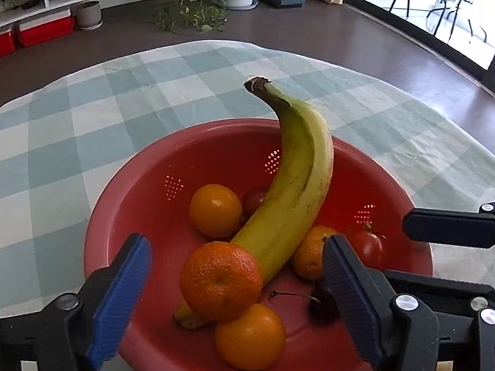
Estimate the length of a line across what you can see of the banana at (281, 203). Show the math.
Actual span ~ 11.0 cm
Edge pixels: (275, 274), (291, 97)
Apparent span = sqrt((291 - 275)**2 + (274 - 97)**2) = 178 px
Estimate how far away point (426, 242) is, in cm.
14.1
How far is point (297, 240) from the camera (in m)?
0.178
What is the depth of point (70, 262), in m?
0.190
